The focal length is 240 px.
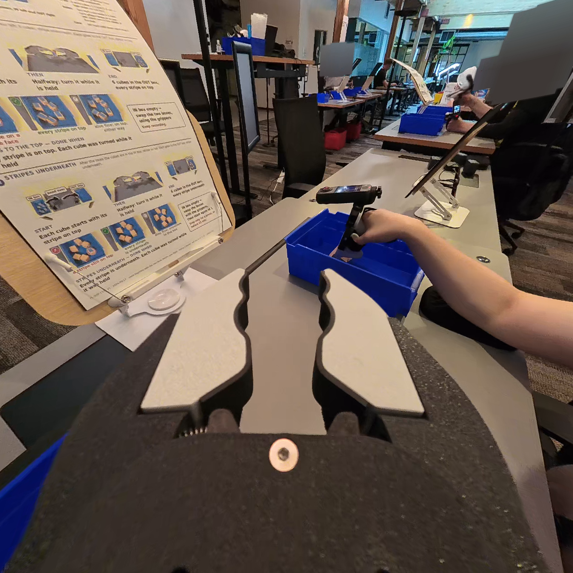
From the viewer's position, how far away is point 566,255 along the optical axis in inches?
79.15

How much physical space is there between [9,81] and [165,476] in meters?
0.422

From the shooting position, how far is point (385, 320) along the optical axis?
0.301 ft

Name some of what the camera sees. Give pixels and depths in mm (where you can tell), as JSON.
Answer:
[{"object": "blue bin", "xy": [356, 279]}, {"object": "wooden board", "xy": [36, 298], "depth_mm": 278}, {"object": "grey bench", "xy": [279, 356], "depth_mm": 434}]

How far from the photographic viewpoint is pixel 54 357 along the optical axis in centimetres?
41.7

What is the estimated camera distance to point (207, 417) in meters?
0.065

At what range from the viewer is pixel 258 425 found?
0.348 metres

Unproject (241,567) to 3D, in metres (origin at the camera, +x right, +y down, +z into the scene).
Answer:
(-0.007, 0.043, 0.037)

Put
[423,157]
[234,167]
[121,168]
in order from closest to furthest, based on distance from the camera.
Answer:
[121,168]
[423,157]
[234,167]

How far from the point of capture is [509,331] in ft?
1.378

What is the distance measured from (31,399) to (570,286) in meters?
2.767

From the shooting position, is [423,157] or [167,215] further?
[423,157]

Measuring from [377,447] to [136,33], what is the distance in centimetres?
57.1

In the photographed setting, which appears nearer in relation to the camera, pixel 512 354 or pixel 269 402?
pixel 269 402

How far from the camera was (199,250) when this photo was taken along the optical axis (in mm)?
422

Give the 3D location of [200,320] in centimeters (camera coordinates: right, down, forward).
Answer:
(-3.2, 1.3, 9.0)

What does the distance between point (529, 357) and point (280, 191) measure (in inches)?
102.55

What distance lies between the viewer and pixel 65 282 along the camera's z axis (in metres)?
0.294
